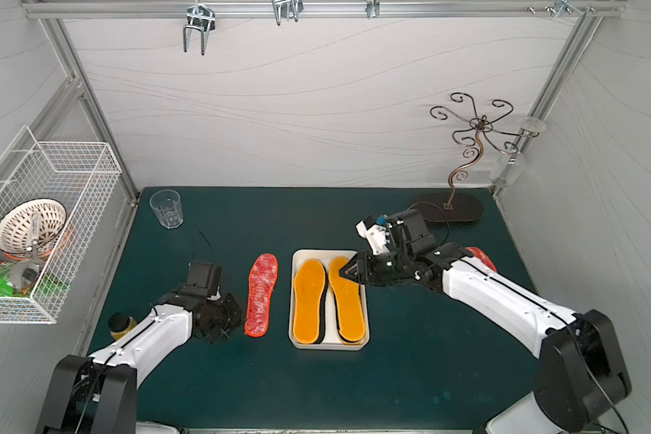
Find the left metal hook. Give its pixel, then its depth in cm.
(200, 17), 80.3 cm
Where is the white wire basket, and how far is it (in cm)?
(17, 249), 65.8 cm
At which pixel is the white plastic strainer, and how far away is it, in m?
(28, 227), 0.681 m
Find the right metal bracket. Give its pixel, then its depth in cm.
(565, 1), 78.3 cm
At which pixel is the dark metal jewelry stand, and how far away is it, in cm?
(447, 208), 118.1 cm
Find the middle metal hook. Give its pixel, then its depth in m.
(287, 3), 0.786 m
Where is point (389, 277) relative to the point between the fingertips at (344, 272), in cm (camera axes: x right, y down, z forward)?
7.5, -0.4, -10.9
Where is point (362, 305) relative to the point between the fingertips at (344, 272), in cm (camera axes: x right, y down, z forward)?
5.4, 9.2, 8.8
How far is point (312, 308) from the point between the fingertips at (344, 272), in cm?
15.5
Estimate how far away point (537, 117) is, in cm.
104.0
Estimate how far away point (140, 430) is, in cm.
53.9
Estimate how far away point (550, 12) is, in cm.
80.5
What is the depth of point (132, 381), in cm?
44.0
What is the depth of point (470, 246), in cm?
110.3
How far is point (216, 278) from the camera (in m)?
0.76
